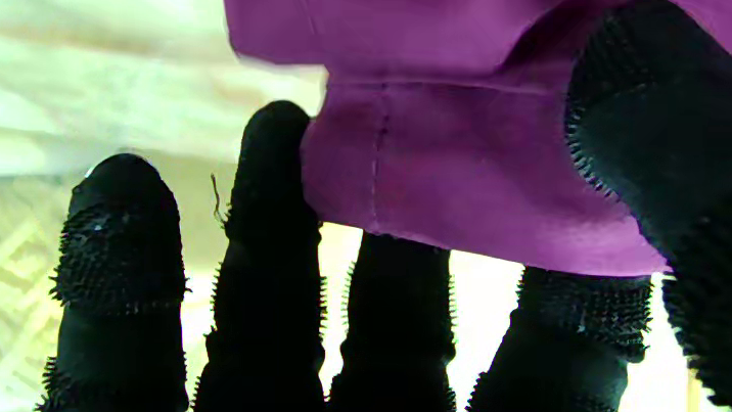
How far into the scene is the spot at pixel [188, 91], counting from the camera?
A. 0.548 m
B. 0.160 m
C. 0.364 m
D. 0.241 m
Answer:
D
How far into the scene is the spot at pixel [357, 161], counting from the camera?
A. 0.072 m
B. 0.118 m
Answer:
B
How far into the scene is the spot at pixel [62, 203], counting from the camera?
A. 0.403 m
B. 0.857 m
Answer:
A
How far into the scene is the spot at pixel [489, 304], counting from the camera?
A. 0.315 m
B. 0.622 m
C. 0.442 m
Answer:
C
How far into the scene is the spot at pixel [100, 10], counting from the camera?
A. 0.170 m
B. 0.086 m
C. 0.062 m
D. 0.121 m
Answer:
A
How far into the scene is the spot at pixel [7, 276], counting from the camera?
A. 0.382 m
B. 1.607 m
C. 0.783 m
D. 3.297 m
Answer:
A
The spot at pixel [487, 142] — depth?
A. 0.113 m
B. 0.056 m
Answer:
A
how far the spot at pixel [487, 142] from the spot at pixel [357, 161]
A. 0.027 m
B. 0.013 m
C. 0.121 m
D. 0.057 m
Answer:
A
